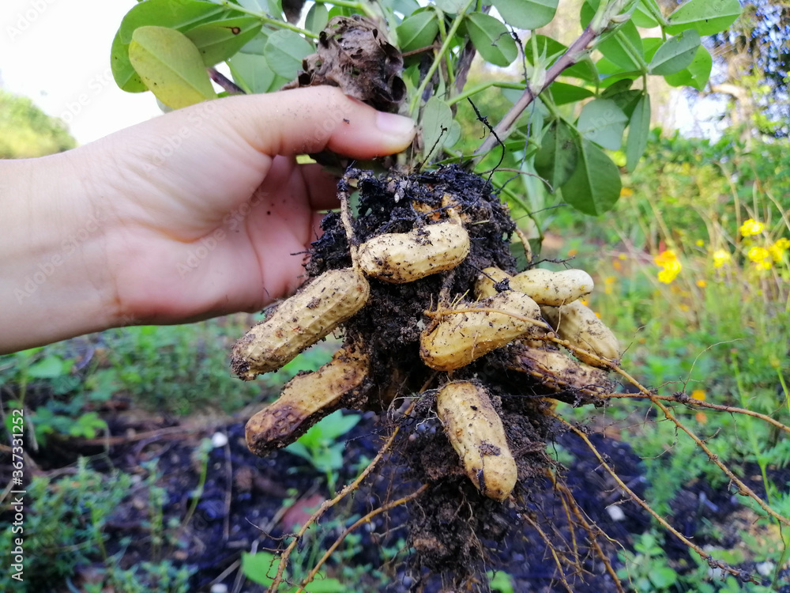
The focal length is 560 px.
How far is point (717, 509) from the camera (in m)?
0.263
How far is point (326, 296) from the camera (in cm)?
15.3
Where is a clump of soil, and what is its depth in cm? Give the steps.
Position in the image: (404, 371)
Endpoints: (404, 175), (476, 579)
Span in pixels = sqrt((476 - 404)^2 + (579 - 175)^2) = 410 px
True span ≈ 13.0 cm
Depth = focal length * true span / span in pixels = 560 * 13.0 / 410 = 17.8 cm
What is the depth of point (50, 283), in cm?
19.6
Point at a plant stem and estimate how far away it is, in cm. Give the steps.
Position in the image: (528, 93)
Endpoints: (475, 163), (592, 28)
Span in pixels = sqrt((592 - 475)^2 + (163 - 28)^2) = 179 px
True span ≈ 5.8 cm
Depth = focal length * true span / span in pixels = 560 * 5.8 / 179 = 18.1 cm
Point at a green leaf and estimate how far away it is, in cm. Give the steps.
Position in the image: (170, 66)
Endpoints: (135, 29), (203, 100)
Span in pixels = sqrt((203 - 135)^2 + (100 - 29)^2) = 98 px
True span ≈ 3.3 cm
Depth = focal length * true span / span in pixels = 560 * 3.3 / 98 = 18.9 cm
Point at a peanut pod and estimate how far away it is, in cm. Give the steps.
Position in the image: (300, 322)
Endpoints: (234, 371), (363, 276)
Span in pixels = sqrt((363 - 234)^2 + (371 - 276)^2) = 160 px
True span ≈ 4.4 cm
Depth = focal length * true span / span in pixels = 560 * 4.4 / 160 = 15.4 cm
